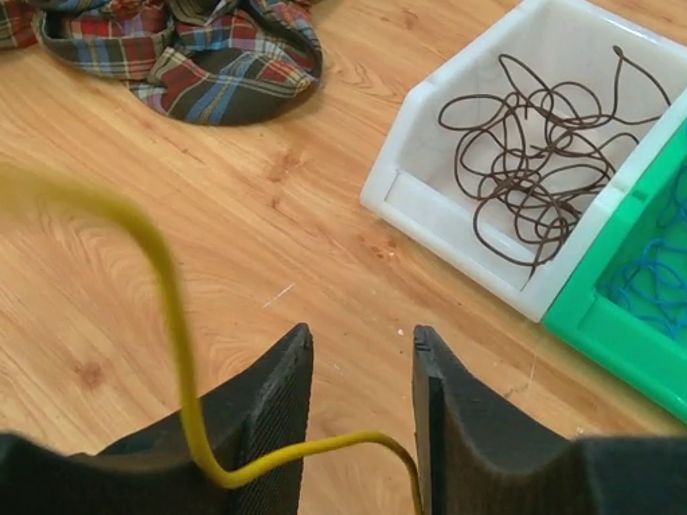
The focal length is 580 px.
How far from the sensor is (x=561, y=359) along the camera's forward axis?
301 mm

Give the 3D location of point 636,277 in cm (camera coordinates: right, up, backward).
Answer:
(17.0, -1.2, -32.1)

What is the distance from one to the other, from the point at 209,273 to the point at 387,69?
0.209m

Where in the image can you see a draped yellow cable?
(159, 256)

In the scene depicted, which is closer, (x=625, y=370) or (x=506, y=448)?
(x=506, y=448)

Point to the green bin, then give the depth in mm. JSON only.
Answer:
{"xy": [683, 370], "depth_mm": 250}

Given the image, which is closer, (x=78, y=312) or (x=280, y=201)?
(x=78, y=312)

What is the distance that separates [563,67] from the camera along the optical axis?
375mm

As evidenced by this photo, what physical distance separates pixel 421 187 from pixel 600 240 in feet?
0.315

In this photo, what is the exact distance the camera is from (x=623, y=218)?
10.00 inches

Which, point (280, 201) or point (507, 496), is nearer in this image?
point (507, 496)

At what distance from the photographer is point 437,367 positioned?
0.357 ft

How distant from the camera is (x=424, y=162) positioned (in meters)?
0.341

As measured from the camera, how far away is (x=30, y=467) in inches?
1.40

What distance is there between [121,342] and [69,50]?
0.734 ft

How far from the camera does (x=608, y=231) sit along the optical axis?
0.258m

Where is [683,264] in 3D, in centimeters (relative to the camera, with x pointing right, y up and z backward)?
(20.2, -0.4, -32.6)

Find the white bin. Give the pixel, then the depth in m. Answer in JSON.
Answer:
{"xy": [455, 235], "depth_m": 0.300}

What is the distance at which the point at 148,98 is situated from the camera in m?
0.411

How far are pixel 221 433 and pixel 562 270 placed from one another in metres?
0.228
